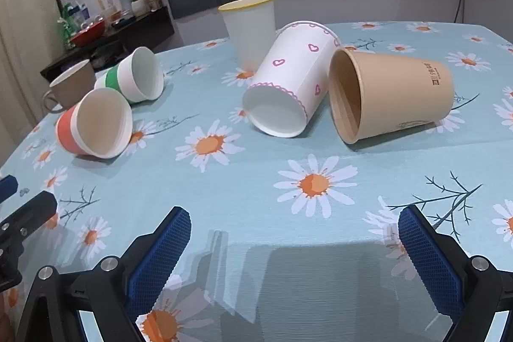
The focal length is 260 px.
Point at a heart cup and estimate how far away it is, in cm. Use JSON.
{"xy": [292, 83], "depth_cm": 18.3}
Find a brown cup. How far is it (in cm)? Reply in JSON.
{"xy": [394, 95], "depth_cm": 15.8}
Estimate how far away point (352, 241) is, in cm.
13.4
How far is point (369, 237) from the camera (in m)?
0.13
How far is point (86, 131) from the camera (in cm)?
19.3
